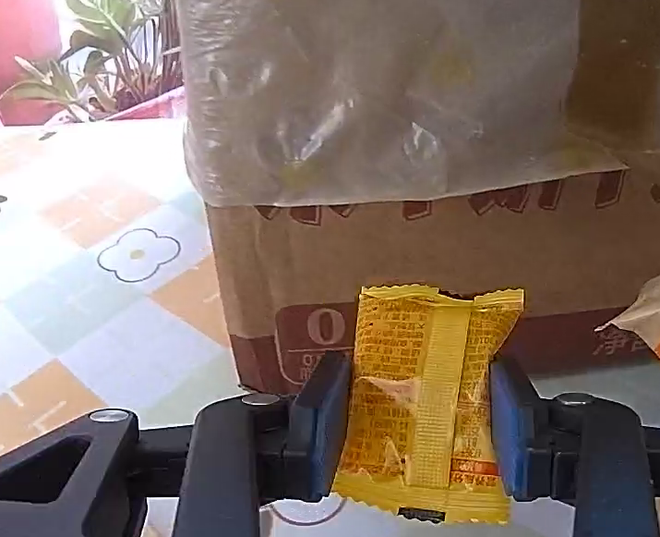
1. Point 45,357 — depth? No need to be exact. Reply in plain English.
Somewhere near 293 mm.
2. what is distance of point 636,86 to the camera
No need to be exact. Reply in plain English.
184 mm, roughly.
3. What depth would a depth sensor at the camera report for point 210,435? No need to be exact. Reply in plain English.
Its depth is about 95 mm.
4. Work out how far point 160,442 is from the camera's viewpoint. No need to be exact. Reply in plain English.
Approximately 103 mm.
